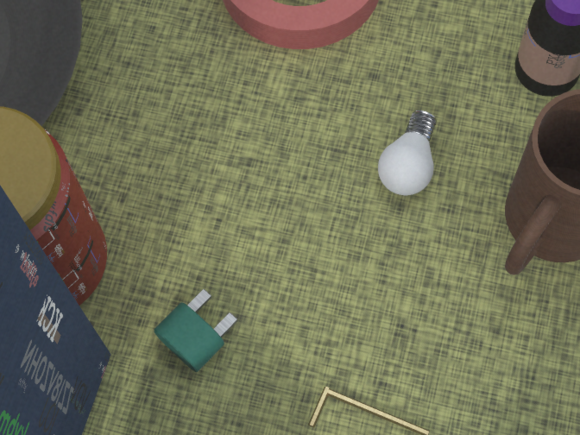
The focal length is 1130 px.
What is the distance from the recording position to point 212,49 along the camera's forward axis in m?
0.764

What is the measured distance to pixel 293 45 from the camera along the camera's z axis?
0.757 meters

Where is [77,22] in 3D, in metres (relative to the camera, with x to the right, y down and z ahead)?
(-0.140, -0.128, 0.746)

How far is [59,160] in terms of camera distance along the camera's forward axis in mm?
597

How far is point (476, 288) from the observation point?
2.279ft

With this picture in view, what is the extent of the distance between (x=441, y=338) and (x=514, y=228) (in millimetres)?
83

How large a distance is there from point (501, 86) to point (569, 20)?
3.40 inches

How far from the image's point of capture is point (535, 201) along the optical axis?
25.39 inches

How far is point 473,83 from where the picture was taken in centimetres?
74.9

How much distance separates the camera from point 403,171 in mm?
691

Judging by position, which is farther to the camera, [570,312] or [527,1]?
[527,1]

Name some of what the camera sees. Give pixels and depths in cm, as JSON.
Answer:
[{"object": "hex key", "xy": [362, 406], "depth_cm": 66.5}, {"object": "bulb", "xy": [409, 157], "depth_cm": 69.1}, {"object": "charger", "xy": [192, 332], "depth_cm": 66.5}]

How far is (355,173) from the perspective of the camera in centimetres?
72.6

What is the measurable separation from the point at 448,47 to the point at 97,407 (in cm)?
32.9

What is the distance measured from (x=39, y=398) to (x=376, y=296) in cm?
22.3

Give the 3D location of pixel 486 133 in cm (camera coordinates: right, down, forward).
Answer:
(12.8, -5.5, 73.4)
